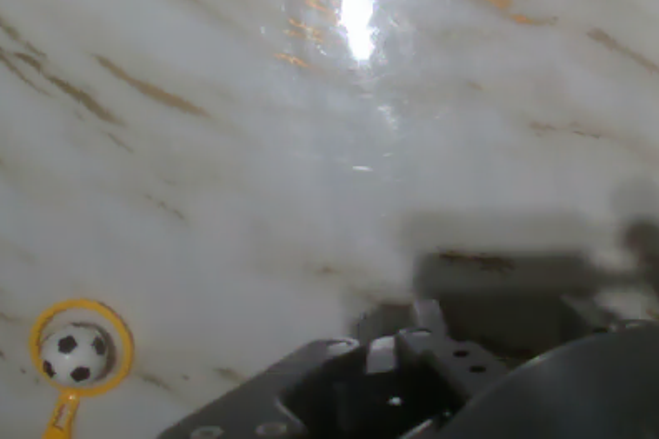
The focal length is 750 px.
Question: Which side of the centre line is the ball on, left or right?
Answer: Left.

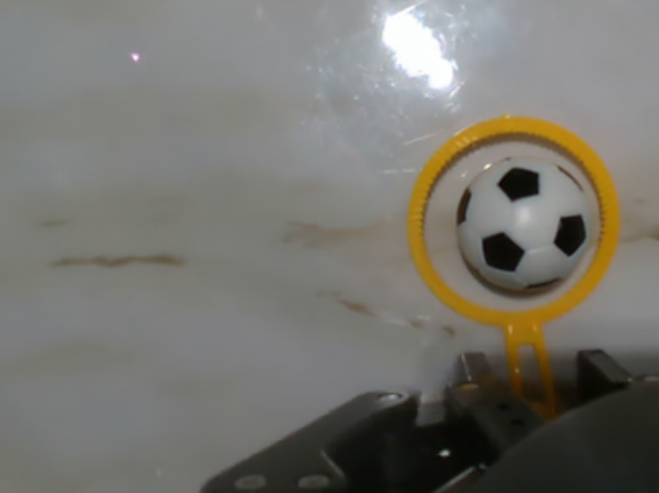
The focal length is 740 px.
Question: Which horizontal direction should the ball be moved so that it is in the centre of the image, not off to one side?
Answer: Left.

